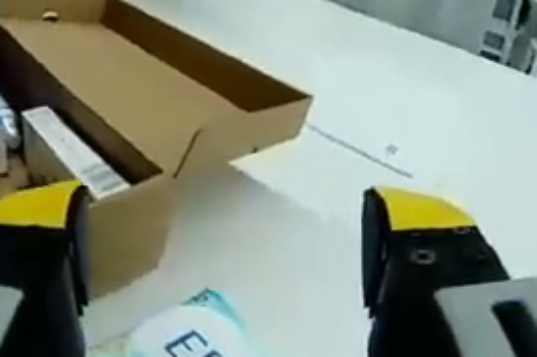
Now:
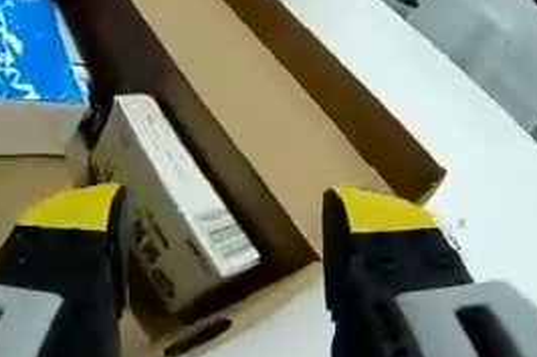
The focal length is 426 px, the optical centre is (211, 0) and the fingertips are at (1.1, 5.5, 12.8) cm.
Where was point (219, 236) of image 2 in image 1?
[97, 179]
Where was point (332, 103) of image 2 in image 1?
[213, 81]
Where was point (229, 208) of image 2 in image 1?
[106, 162]
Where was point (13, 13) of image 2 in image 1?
out of view
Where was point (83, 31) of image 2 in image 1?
[5, 87]
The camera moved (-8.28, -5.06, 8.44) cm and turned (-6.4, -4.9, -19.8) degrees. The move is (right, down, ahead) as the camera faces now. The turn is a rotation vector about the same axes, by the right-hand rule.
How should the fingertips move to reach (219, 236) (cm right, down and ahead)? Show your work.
Match in image 1: (97, 179)
Lens distortion: too large to triangulate
Depth by eye ≈ 17.8 cm
Right of the camera ≈ 0.4 cm
Down from the camera ≈ 11.2 cm
From the fingertips = (right, down, depth) - fingertips = (0.4, 11.2, 17.8) - (1.1, 5.5, 12.8) = (-0.7, 5.7, 5.0) cm
If I closed now, would that point be between the fingertips? no
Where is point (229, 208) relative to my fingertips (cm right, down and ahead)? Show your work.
Match in image 1: (106, 162)
Lens distortion: large, but it mostly cancels out here
Corrected for the turn = (106, 162) rotated by (6.4, 4.9, 19.8) degrees = (108, 71)
Parallax in y = 71 - 208 = -137 px
Pixels from centre = 71 - 0 = 71 px
Depth = (focal length × move down - pixels from centre × move ahead) / parallax = (426 × (-5.06) - 71 × 8.44) / (-137) = (-2155.56 - 599.24) / (-137) = -2754.8 / (-137) = 20.1 cm
Right of the camera ≈ 0.9 cm
Down from the camera ≈ 10.8 cm
From the fingertips = (right, down, depth) - fingertips = (0.9, 10.8, 20.1) - (1.1, 5.5, 12.8) = (-0.2, 5.3, 7.3) cm
If I closed now, would that point be between the fingertips? no
